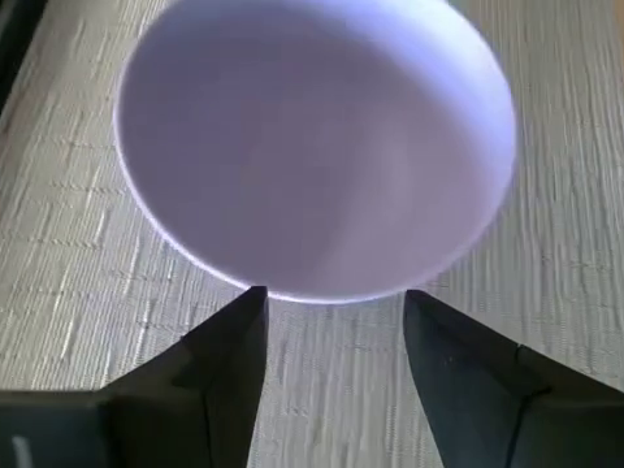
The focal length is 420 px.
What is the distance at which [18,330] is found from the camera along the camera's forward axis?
20.4cm

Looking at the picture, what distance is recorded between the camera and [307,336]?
20.7 centimetres

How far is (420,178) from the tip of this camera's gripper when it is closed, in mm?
96

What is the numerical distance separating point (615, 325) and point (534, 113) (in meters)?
0.131

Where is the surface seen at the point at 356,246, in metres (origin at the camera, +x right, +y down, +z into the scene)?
(0.018, 0.005, 0.172)

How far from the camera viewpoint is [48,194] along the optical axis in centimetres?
22.9

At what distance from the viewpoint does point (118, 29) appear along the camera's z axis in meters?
0.273

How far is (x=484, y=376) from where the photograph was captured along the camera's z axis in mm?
68

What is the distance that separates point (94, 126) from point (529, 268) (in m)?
0.259

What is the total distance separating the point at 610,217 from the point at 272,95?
20.1 cm

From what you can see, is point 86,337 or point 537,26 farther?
point 537,26

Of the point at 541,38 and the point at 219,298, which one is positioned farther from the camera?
the point at 541,38

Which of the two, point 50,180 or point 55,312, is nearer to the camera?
point 55,312

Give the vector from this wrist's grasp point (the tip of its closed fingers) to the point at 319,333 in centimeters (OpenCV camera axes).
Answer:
(-0.5, 2.9, 9.9)

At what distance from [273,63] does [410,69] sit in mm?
62

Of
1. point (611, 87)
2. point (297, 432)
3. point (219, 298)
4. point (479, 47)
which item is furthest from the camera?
point (611, 87)

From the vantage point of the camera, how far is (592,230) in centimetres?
23.6

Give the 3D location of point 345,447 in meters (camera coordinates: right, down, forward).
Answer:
(0.015, 0.098, 0.192)

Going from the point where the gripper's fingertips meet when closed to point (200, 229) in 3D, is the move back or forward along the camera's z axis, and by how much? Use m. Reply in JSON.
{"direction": "forward", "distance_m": 0.048}

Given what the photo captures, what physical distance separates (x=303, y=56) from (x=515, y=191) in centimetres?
14.1

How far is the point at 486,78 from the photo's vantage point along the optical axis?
17.3 cm

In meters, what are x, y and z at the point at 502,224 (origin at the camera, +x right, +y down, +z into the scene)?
(0.105, -0.005, 0.234)

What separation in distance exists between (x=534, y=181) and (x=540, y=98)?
6.2 centimetres

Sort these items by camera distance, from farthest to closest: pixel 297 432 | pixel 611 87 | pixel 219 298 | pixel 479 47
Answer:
1. pixel 611 87
2. pixel 219 298
3. pixel 297 432
4. pixel 479 47

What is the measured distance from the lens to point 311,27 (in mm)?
189

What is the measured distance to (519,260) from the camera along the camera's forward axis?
0.745 feet

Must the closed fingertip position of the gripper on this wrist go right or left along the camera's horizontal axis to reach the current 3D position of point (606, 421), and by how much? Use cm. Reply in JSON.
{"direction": "right", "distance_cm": 2.3}
